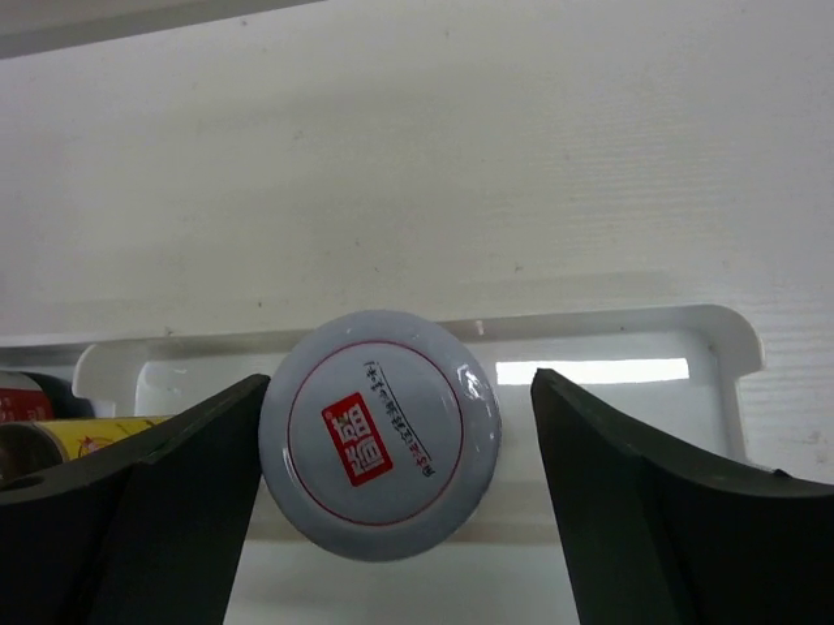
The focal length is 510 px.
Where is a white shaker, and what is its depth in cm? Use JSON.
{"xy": [379, 434], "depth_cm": 12.3}
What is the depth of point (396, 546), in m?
0.119
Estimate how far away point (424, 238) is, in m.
0.239
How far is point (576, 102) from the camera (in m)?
0.240
